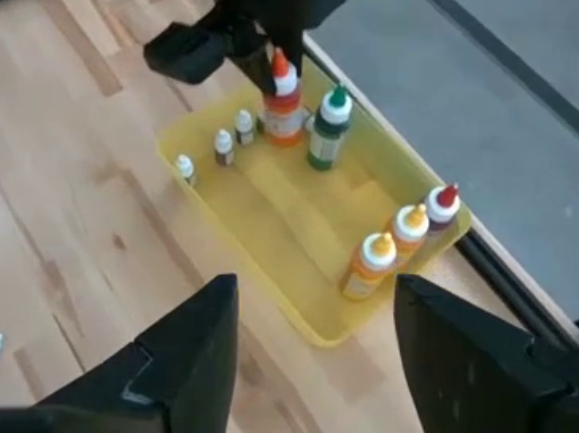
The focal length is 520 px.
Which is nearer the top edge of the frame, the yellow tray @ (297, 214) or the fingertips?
the yellow tray @ (297, 214)

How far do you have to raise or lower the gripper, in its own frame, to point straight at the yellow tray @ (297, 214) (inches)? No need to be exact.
down: 5 in

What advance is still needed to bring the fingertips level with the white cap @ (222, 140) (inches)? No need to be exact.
16 in

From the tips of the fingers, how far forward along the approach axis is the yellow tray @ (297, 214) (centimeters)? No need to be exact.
40 cm

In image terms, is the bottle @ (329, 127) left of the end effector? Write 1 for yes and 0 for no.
0

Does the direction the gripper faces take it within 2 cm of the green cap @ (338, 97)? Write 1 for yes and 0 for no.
0

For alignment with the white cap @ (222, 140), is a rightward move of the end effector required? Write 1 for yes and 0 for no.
0

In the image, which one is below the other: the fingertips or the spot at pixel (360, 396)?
the spot at pixel (360, 396)

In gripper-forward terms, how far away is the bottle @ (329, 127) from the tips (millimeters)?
388 mm

